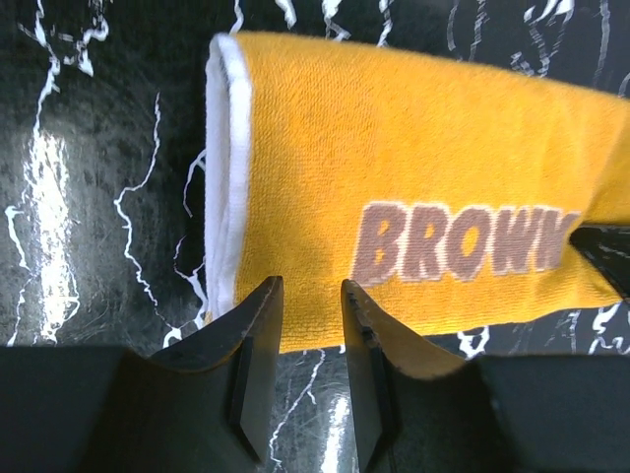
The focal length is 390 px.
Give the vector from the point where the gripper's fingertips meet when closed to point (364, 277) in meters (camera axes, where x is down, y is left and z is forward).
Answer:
(-0.003, -0.022, 0.014)

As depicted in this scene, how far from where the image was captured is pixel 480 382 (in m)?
0.03

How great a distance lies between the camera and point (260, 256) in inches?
5.50

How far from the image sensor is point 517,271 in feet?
0.67

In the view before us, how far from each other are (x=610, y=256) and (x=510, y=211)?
7.4 centimetres

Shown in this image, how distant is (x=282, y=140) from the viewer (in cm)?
12.9

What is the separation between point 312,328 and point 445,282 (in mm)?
70

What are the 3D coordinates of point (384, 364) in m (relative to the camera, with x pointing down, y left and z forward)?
(0.023, -0.012, 0.070)

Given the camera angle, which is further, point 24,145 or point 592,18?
point 592,18

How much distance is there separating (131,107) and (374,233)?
0.336 feet

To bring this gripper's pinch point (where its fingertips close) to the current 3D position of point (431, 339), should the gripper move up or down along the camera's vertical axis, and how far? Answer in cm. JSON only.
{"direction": "down", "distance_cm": 3.8}

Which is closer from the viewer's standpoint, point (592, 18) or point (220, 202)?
point (220, 202)

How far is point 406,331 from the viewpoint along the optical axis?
92 mm

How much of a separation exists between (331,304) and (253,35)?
0.339ft

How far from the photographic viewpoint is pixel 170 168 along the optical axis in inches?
5.67

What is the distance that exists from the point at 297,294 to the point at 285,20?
4.13 inches

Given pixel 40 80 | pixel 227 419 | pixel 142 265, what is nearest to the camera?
pixel 227 419

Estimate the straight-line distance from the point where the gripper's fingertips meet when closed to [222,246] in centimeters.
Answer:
3.8

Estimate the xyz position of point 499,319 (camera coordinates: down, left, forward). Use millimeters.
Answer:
(42, -96, 201)

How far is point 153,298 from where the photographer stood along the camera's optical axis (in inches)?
6.12

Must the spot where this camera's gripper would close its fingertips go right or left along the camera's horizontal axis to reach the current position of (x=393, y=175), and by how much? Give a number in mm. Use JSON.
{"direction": "right", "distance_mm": 33}

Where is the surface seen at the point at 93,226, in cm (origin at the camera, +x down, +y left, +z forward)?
(-0.5, 8.2, 14.0)

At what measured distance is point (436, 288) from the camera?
18.1cm

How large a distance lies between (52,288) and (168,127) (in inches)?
2.89

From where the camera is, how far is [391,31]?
161 millimetres

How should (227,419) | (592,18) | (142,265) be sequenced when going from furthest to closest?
(592,18) → (142,265) → (227,419)

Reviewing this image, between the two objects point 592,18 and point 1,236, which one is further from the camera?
point 592,18
